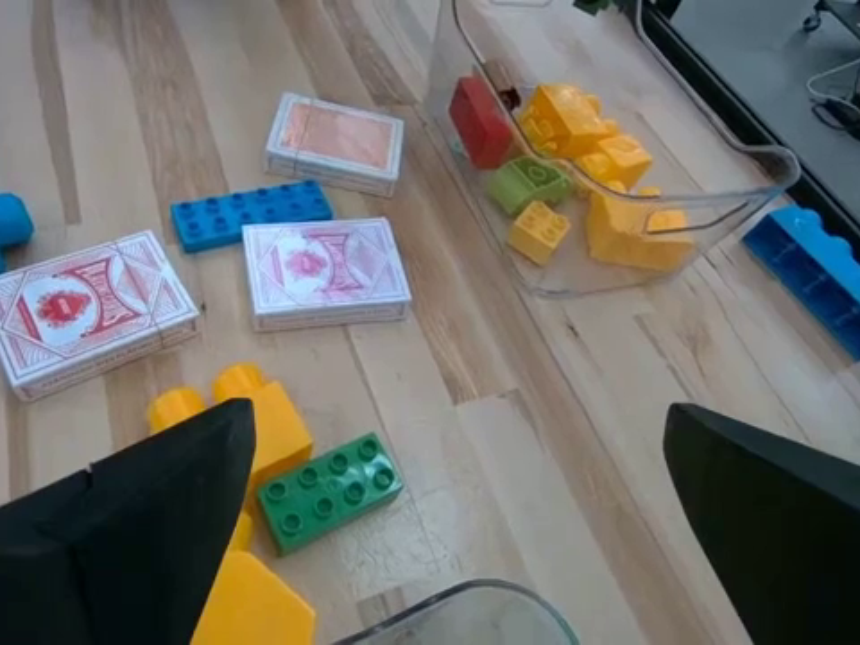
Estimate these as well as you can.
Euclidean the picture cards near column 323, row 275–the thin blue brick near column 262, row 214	6.4 centimetres.
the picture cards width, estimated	9.2 centimetres.
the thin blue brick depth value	36.9 centimetres.
